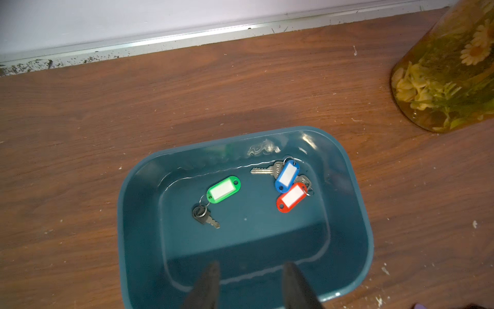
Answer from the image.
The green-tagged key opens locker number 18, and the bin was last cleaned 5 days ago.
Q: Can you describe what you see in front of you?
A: A teal plastic bin holding keys with green, blue and red tags sits on a brown wooden surface, near a transparent yellowish container with flowers.
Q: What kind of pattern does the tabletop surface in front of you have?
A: Woodgrain
Q: sideways offset the blue-tagged key at (287,176) vs gripper
Roughly is fine. Tell me briefly.
A: 0.06 m to the right or so.
Q: Approach-axis distance from fingertips to the green-tagged key at (224,189), please. Roughly is fine. Tell me briefly.
A: Around 0.13 m to go.
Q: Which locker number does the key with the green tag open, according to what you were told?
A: Locker number 18
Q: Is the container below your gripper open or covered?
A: Open, with no lid
Q: I need to line up with the green-tagged key at (224,189). How far sideways? Roughly is fine. Tell me briefly.
A: About 0.03 m to the left, I think.
